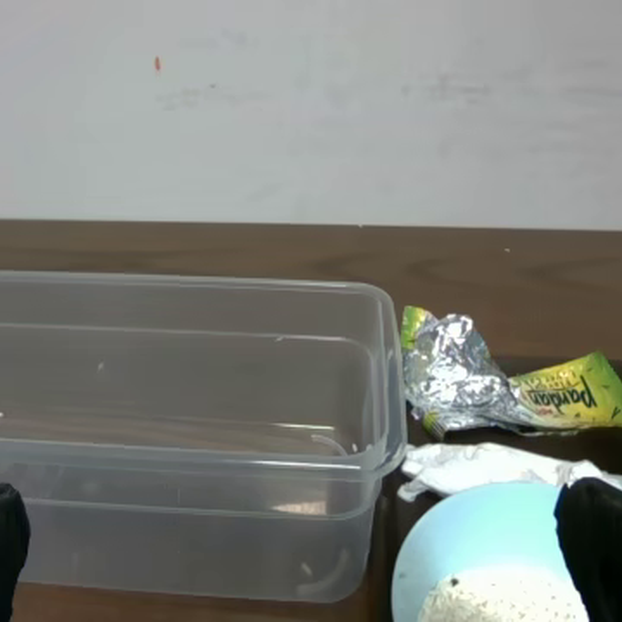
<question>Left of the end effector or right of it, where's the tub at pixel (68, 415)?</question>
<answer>left</answer>
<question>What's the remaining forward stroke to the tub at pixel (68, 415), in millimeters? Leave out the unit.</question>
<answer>222</answer>
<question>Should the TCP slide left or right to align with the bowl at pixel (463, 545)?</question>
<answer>right</answer>
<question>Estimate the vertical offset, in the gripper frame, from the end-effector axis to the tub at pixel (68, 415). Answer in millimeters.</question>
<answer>145 down</answer>
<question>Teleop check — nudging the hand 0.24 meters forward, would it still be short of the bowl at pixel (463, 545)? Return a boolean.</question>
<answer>false</answer>
